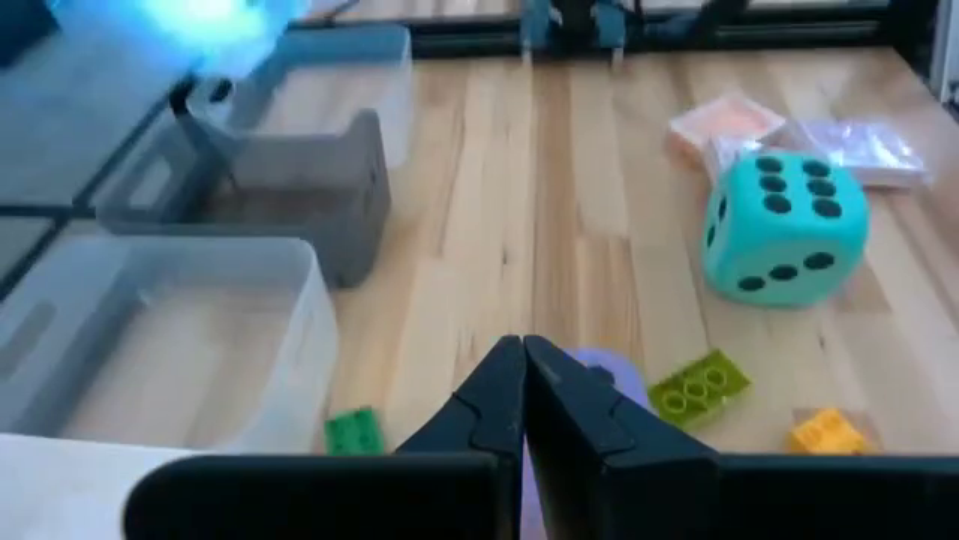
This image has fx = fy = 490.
Which of these two is closer to the gripper's fingertips: the green brick at (691, 396) or the teal die? -> The green brick
Moving the teal die toward the yellow brick at (824, 435): up or down, as seen in the picture? -> Down
Can you say whether the yellow brick at (824, 435) must move left to come in line with the gripper, which is not moving? Write 1 for yes and 0 for no. -> 1
